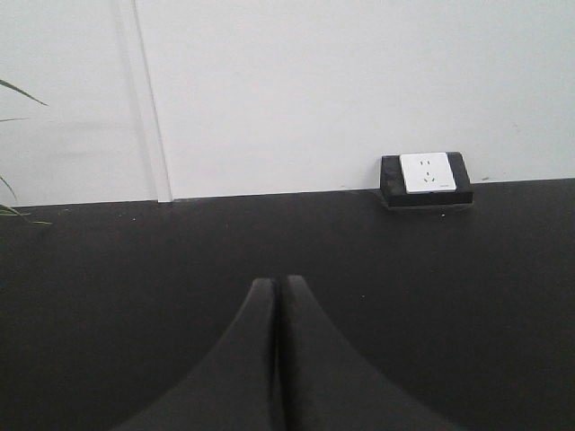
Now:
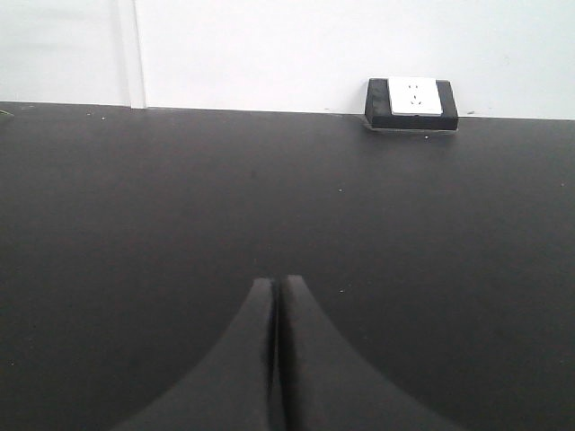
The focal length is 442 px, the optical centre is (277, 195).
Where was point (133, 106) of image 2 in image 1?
[160, 200]
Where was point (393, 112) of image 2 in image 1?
[408, 191]
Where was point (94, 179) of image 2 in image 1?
[132, 300]
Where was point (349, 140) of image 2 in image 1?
[367, 225]
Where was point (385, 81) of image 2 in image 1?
[397, 158]
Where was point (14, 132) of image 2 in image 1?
[55, 246]
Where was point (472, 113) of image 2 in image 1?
[486, 179]
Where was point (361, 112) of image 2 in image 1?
[377, 187]
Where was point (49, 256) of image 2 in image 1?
[100, 404]
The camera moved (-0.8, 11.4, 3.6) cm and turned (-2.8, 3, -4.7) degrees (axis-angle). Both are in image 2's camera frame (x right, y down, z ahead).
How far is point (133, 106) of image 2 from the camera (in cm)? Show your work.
Match in image 1: (160, 200)
Lens distortion: small
With the camera's turn undone = (160, 200) rotated by (2.8, -3, 4.7) degrees = (136, 168)
Shift in y = 168 - 106 = 62 px
Pixels from centre = 168 - 195 = -27 px
Depth = (focal length * move down - pixels from centre * move ahead) / shift = (442 * 11.4 - (-27) * 3.6) / 62 = (5038.8 - (-97.2)) / 62 = 5136 / 62 = 82.8 cm
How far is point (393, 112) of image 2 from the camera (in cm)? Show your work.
Match in image 1: (408, 191)
Lens distortion: small
With the camera's turn undone = (408, 191) rotated by (2.8, -3, 4.7) degrees = (384, 179)
Shift in y = 179 - 112 = 67 px
Pixels from centre = 179 - 195 = -16 px
Depth = (focal length * move down - pixels from centre * move ahead) / shift = (442 * 11.4 - (-16) * 3.6) / 67 = (5038.8 - (-57.6)) / 67 = 5096.4 / 67 = 76.1 cm
